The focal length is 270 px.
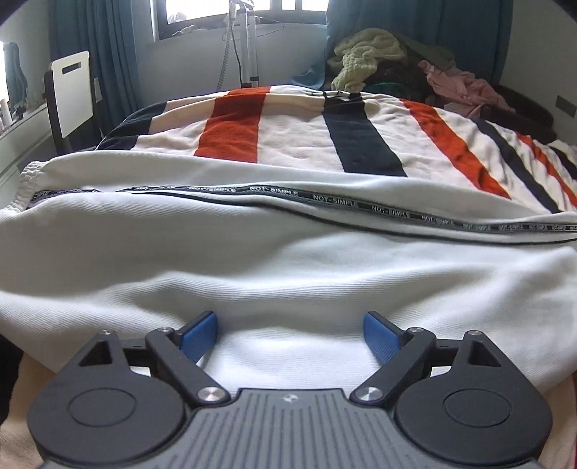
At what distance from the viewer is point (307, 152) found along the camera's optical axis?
0.384 metres

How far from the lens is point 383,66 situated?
1060 millimetres

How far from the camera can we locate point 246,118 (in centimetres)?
45.1

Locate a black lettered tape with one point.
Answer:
(334,201)

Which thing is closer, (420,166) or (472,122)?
(420,166)

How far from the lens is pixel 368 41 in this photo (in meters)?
1.081

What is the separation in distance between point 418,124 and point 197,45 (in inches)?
60.45

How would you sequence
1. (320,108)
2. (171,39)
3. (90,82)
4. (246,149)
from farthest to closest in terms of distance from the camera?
(171,39) → (90,82) → (320,108) → (246,149)

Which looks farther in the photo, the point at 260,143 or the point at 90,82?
the point at 90,82

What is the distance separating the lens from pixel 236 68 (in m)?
1.312

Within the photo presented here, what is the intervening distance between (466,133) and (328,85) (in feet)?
3.250

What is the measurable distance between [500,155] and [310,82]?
1.164 m

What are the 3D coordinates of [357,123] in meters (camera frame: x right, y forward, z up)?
(0.129, 0.477, 0.255)

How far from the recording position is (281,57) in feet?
4.363

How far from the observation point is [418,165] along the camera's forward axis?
1.257 feet

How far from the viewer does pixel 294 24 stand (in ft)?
3.925

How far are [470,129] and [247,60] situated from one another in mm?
1311

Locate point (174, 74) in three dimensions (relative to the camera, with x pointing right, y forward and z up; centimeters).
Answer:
(-76.3, 134.9, 116.3)
